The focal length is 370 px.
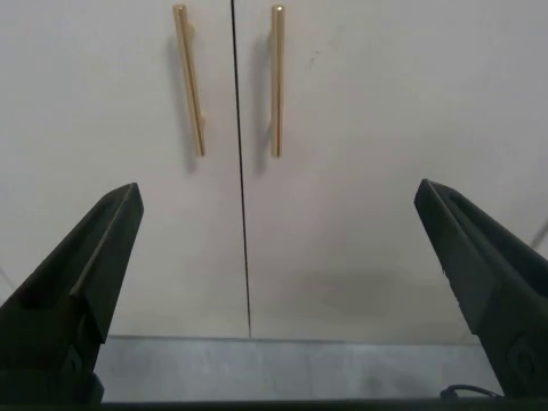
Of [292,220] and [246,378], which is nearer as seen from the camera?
[292,220]

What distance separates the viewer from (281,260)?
496mm

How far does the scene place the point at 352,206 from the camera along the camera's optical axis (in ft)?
1.406

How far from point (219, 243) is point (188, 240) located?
0.039m

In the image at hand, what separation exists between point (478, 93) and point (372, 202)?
0.150 meters

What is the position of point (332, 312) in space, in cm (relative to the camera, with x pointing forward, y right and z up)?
(59.6, 9.3, -17.2)

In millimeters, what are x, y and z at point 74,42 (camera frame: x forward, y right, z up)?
(286, -162, 132)

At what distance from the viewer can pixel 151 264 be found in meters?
0.490

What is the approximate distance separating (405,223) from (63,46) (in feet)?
1.308

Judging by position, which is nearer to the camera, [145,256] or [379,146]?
[379,146]

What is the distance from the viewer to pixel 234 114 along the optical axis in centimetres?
33.8

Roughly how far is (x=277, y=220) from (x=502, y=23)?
0.278 meters

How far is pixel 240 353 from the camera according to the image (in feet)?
2.538

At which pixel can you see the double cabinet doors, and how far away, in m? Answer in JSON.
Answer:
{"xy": [236, 171], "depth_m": 0.385}

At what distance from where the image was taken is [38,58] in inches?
11.55

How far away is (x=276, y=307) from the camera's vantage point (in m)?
0.580

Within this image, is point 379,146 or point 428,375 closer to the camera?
point 379,146

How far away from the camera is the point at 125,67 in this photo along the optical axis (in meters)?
0.303
